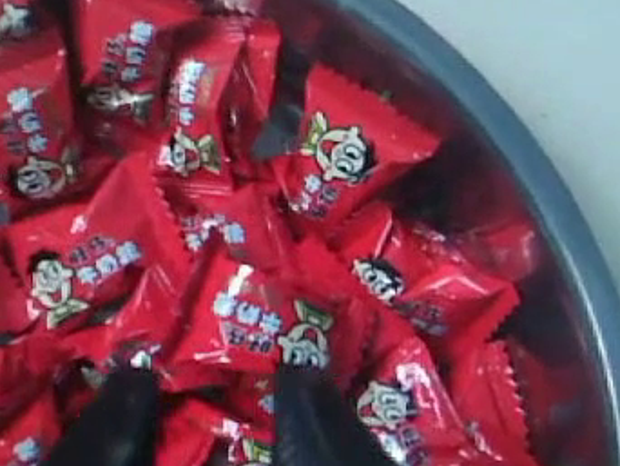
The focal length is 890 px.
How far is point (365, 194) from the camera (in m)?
0.186
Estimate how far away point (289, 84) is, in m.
0.196
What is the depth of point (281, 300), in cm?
17.5
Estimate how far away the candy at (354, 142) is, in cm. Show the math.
Actual size ≈ 3.1 cm
Edge pixels: (310, 222), (380, 97)
Size in the image = √((380 − 310)² + (222 − 97)²) = 143 px
Distance = focal length × actual size ÷ size in the image = 890 × 3.1 ÷ 143 = 19.3 cm
